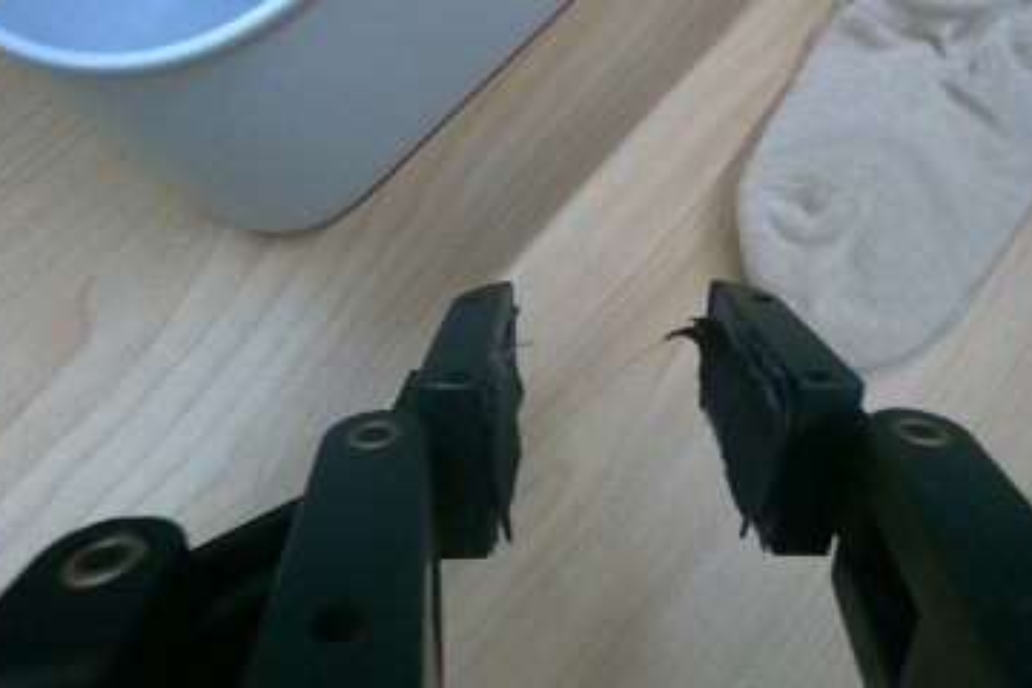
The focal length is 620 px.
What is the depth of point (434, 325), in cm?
17.4
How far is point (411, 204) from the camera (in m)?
0.182
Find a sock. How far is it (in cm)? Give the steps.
Pixel: (910, 150)
Edges: (799, 76), (1026, 209)
Span in the image = √((1026 − 799)² + (209 − 76)²) = 263 px
Physical span ≈ 8.3 cm
Depth = focal length × physical span / span in the image = 620 × 8.3 / 263 = 19.6 cm
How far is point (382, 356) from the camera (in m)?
0.170
